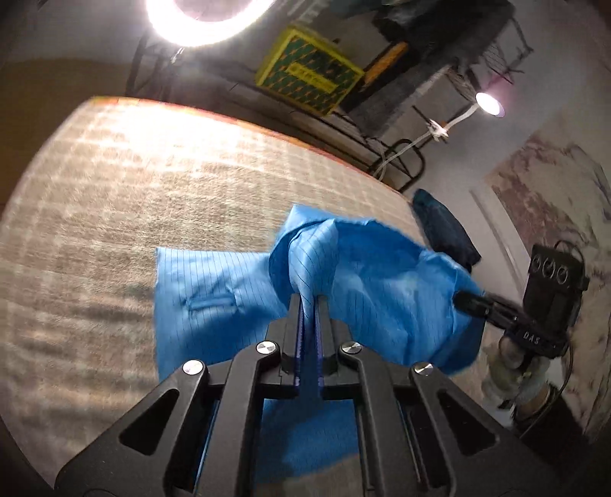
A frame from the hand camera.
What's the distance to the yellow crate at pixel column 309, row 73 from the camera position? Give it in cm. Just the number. 70.5
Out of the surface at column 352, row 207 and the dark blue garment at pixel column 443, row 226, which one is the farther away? dark blue garment at pixel column 443, row 226
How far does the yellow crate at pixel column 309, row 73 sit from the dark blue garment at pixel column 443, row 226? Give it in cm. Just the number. 70.0
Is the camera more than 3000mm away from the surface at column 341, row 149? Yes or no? No
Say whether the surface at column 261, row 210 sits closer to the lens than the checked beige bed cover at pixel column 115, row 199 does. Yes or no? No
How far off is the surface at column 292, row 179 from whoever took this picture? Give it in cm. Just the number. 37.3
